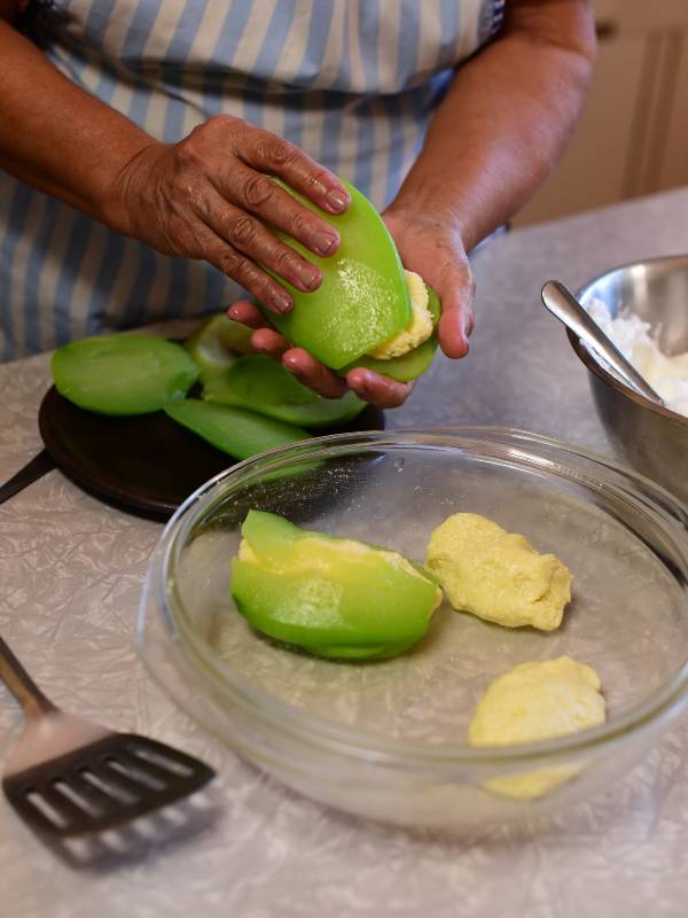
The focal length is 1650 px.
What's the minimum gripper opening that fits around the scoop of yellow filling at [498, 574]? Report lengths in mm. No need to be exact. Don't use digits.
Forty-seven millimetres.
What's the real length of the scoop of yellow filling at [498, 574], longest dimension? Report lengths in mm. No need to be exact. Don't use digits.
Seventy-nine millimetres.
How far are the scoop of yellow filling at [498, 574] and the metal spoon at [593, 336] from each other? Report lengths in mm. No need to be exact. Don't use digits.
One hundred eighty-nine millimetres.
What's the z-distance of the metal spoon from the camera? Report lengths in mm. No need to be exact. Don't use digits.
Nine hundred seventy millimetres.
